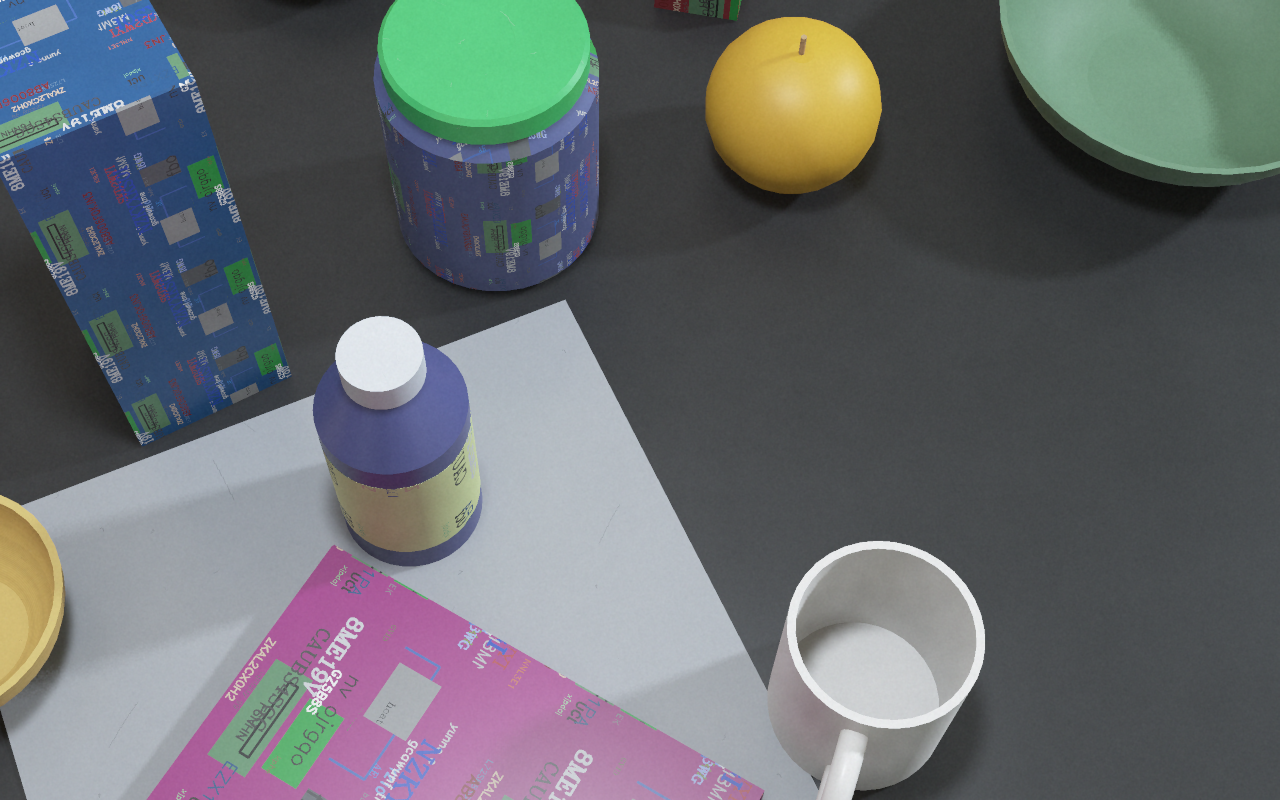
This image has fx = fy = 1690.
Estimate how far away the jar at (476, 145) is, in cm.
67.4
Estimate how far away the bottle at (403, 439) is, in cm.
60.4
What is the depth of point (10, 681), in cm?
60.7
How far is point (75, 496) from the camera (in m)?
0.69
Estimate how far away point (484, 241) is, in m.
0.70
